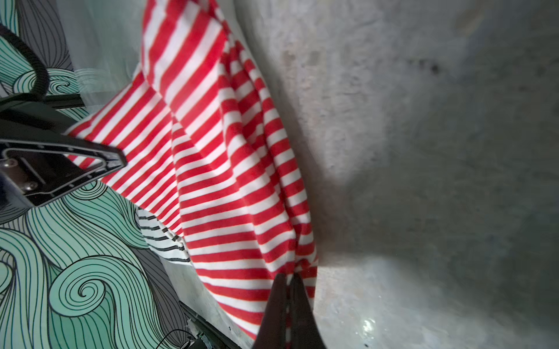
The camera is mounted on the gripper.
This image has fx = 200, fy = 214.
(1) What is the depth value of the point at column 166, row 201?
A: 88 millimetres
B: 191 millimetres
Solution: B
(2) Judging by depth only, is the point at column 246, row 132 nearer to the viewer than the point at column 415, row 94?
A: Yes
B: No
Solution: B
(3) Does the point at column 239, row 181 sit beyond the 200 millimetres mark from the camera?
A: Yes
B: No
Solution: B
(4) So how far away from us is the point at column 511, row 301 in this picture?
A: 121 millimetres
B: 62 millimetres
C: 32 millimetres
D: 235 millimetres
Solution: B
